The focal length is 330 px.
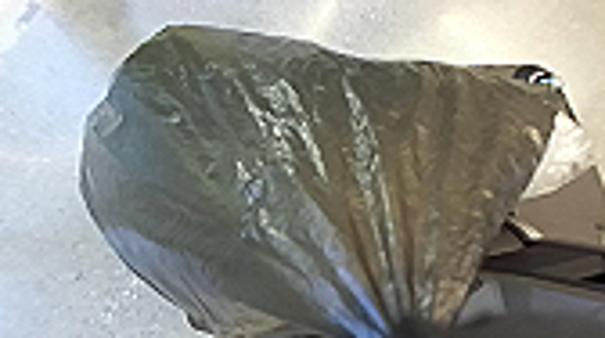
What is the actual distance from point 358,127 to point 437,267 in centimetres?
6.6

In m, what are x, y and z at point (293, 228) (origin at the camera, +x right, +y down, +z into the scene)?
(-0.004, 0.024, 0.133)

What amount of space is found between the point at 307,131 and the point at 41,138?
73.9 cm

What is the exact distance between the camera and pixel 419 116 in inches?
6.08

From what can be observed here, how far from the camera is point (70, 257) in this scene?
24.93 inches

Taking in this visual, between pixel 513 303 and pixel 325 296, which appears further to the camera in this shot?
pixel 513 303

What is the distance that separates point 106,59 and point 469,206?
0.791 m

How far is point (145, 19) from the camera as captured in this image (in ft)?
2.403

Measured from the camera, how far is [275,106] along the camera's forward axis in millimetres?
158

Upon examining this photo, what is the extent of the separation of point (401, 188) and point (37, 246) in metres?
0.756

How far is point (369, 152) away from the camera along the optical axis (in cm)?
14.1

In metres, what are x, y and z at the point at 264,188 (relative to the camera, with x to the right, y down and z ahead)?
(-0.017, 0.009, 0.143)

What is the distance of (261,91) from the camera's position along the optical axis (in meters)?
0.164

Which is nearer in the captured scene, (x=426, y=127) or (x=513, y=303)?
(x=426, y=127)

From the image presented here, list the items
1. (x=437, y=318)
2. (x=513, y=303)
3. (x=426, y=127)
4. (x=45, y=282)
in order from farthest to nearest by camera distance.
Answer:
(x=45, y=282), (x=513, y=303), (x=426, y=127), (x=437, y=318)

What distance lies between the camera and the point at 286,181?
0.140m

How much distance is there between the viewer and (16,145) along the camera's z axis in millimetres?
658

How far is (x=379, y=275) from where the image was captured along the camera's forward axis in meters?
0.122

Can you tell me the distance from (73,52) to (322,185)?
0.798 metres

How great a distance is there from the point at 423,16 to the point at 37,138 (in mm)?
973

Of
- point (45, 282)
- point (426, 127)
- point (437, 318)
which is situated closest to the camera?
point (437, 318)

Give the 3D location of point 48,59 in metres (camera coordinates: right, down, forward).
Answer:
(-0.538, -0.234, 0.692)
